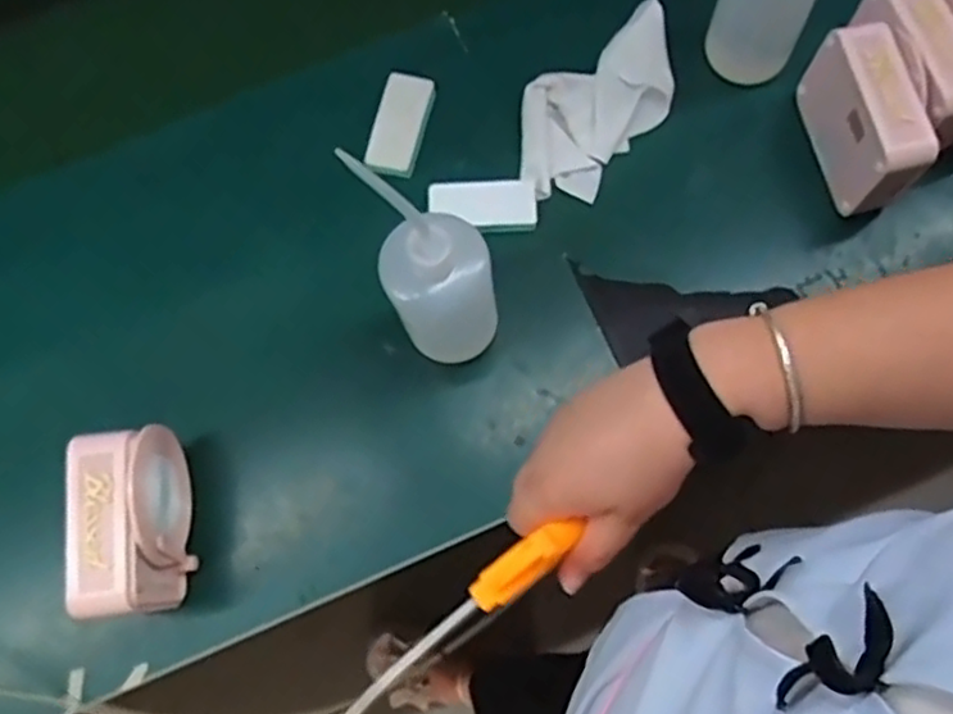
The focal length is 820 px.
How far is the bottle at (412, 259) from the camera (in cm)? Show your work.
Edge pixels: (360, 161), (430, 359)
True span ≈ 14.7 cm
Span in the image = sqrt((430 - 360)^2 + (359 - 161)^2) = 210 px
Distance = focal length * true span / span in the image = 820 * 14.7 / 210 = 57.4 cm
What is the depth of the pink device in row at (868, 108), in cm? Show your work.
Edge pixels: (832, 30), (895, 196)
True span ≈ 14.5 cm
Span in the image = sqrt((895 - 832)^2 + (196 - 30)^2) = 178 px
Distance = focal length * true span / span in the image = 820 * 14.5 / 178 = 66.8 cm
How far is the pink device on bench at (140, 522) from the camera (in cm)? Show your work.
Edge pixels: (129, 430), (129, 613)
True span ≈ 13.7 cm
Span in the image = 613 - 430 = 183 px
Distance = focal length * true span / span in the image = 820 * 13.7 / 183 = 61.4 cm
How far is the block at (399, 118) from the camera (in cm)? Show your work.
Edge pixels: (413, 75), (383, 174)
True span ≈ 9.2 cm
Span in the image = sqrt((413 - 383)^2 + (174 - 75)^2) = 103 px
Distance = focal length * true span / span in the image = 820 * 9.2 / 103 = 73.2 cm
